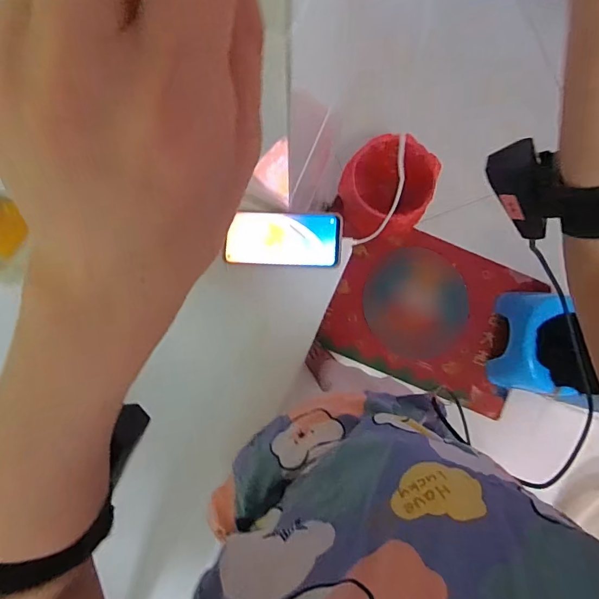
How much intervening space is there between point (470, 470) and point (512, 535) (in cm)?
7.2

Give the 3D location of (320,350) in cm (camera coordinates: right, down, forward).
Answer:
(6.5, 16.0, 132.2)

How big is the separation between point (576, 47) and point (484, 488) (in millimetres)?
272

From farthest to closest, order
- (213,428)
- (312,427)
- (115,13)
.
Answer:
(213,428), (312,427), (115,13)

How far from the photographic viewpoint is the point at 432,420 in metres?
0.474

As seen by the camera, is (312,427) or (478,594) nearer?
(478,594)

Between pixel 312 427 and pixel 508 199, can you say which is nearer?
pixel 508 199

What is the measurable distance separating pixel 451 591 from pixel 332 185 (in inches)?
47.09

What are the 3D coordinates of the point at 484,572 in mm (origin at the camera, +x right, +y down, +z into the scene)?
(102, 151, 234)

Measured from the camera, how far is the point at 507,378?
4.271ft

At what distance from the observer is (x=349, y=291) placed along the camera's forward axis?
136.9cm

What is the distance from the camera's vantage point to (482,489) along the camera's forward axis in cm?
29.5

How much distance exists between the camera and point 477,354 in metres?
1.340

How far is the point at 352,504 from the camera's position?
0.326 meters

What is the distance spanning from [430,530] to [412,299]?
1.193 m

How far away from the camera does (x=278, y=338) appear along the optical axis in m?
0.587

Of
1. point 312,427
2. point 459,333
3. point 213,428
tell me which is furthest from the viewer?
point 459,333

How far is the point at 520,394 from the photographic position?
1.290 m

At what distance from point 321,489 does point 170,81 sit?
35.0 centimetres

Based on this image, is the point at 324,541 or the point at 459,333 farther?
the point at 459,333

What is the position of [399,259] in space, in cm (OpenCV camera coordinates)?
(33.2, -13.5, 141.1)

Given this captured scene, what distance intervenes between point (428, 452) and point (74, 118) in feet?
1.104

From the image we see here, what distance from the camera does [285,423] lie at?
48.7 cm
